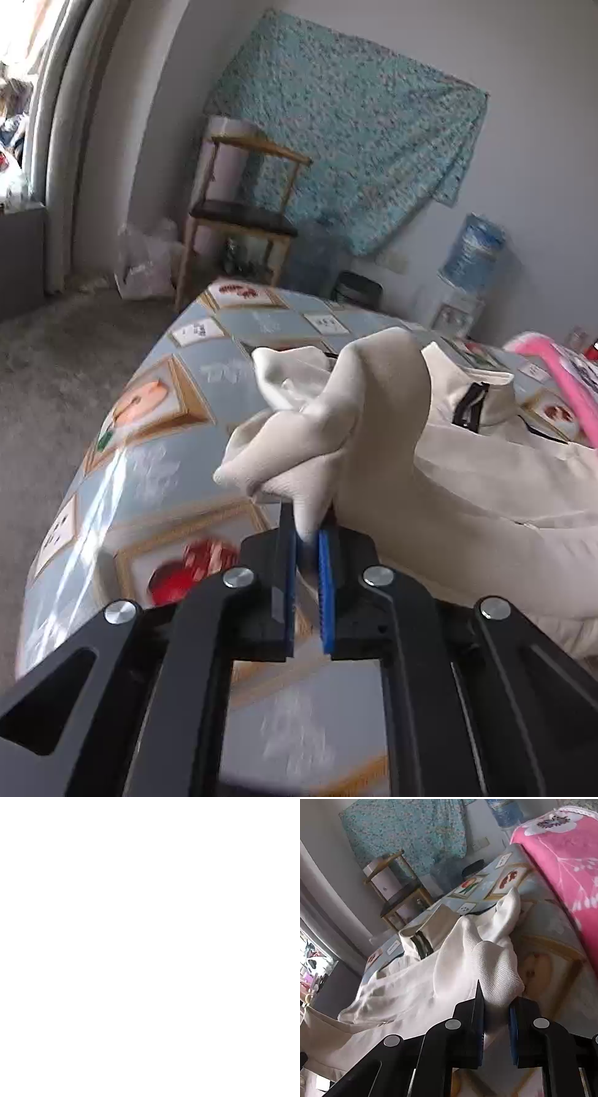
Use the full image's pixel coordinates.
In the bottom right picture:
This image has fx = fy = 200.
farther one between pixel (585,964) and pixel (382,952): pixel (382,952)
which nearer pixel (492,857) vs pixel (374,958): pixel (374,958)
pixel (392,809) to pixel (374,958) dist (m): 1.633
